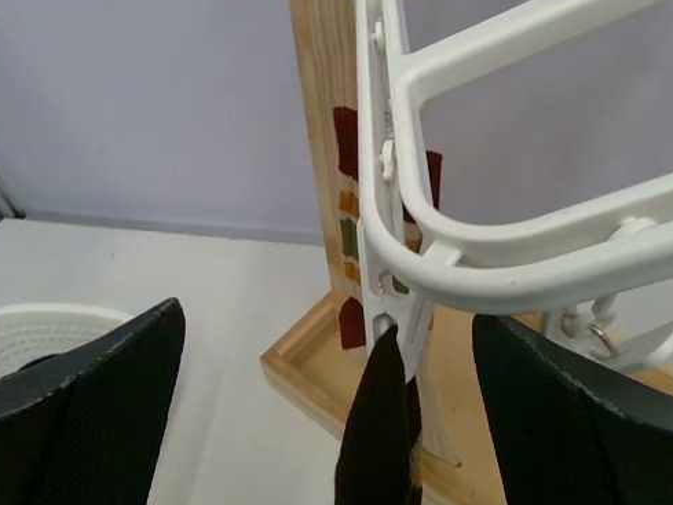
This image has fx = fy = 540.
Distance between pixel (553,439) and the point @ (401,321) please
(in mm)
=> It's about 74 mm.
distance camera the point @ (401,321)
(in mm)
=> Close to 167 mm.
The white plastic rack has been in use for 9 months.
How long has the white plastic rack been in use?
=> 9 months
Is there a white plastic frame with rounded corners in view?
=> Yes, there is.
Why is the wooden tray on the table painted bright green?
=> The tray isn't green; it's a light, natural wood colour.
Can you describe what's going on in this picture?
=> Two dark gripper fingers are spread on either side of a dark piece of fabric hanging from a white plastic rack, with a wooden tray and a white surface behind it.
